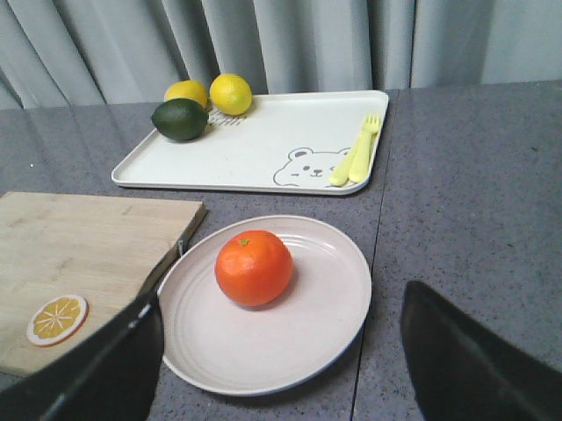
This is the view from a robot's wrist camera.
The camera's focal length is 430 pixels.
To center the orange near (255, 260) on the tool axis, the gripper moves 2.5 cm left and 10.9 cm down.
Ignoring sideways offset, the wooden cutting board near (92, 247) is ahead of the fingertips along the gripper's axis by 34.7 cm.
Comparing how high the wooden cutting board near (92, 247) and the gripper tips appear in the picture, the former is higher.
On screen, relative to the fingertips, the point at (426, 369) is lower.
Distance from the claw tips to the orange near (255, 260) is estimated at 25.9 cm.
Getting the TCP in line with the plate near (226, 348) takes 4.8 cm left and 17.7 cm down.
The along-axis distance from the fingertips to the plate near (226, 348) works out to 20.3 cm.
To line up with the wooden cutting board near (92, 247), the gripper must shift left.
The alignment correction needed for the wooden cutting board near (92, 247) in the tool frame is 21.8 cm left and 15.4 cm down.
